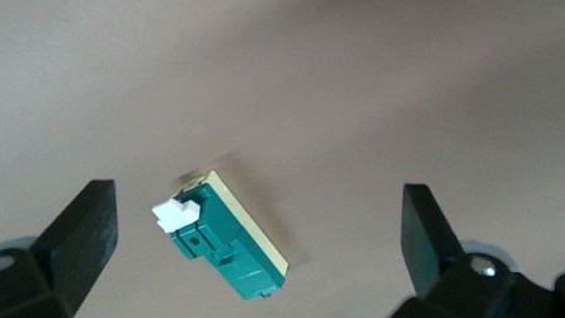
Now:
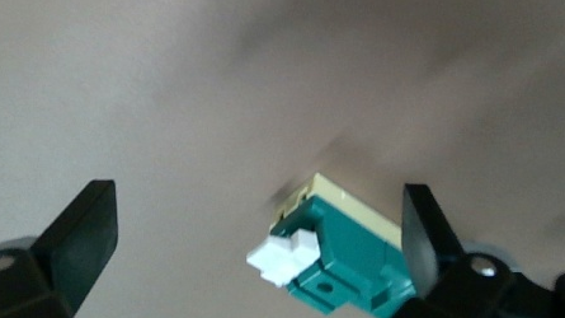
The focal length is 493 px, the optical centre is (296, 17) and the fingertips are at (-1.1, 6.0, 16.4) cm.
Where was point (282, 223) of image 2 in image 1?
[181, 194]
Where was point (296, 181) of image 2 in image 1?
[197, 172]
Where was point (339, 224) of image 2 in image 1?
[216, 205]
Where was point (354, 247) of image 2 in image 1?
[221, 222]
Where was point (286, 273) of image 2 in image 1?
[174, 224]
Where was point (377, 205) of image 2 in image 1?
[243, 202]
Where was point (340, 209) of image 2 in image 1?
[220, 196]
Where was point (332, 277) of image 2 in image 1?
[200, 235]
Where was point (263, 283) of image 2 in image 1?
[157, 228]
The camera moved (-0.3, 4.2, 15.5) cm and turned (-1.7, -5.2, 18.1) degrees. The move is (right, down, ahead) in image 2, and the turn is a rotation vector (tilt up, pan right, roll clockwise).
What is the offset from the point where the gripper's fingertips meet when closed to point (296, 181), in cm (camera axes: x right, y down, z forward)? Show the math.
Same point in image 1: (197, 172)
Lens distortion: small, but there's too little parallax to triangulate reliably
Estimated depth ≈ 28.7 cm
Right of the camera = (x − centre x) × depth / focal length = (296 − 296) × 28.7 / 493 = 0.0 cm
Down from the camera = (y − centre y) × depth / focal length = (181 − 17) × 28.7 / 493 = 9.5 cm
From the fingertips = (right, down, depth) − fingertips = (0.0, 9.5, 28.7) − (-1.1, 6.0, 16.4) = (1.1, 3.5, 12.3) cm
Between the fingers? no
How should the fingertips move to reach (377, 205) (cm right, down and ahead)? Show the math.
Same point in image 1: (243, 202)
Lens distortion: small
With the camera's turn undone = (243, 202) rotated by (1.7, 5.2, -18.1) degrees = (345, 186)
Disparity in x = 345 − 377 = -32 px
Pixels from centre = 345 − 296 = 49 px
Depth = (focal length × move right − pixels from centre × move ahead) / disparity = (493 × (-0.3) − 49 × 15.5) / (-32) = (-147.9 − 759.5) / (-32) = -907.4 / (-32) = 28.4 cm
Right of the camera = (x − centre x) × depth / focal length = (377 − 296) × 28.4 / 493 = 4.7 cm
Down from the camera = (y − centre y) × depth / focal length = (205 − 17) × 28.4 / 493 = 10.8 cm
From the fingertips = (right, down, depth) − fingertips = (4.7, 10.8, 28.4) − (-1.1, 6.0, 16.4) = (5.8, 4.8, 12.0) cm
Between the fingers? no
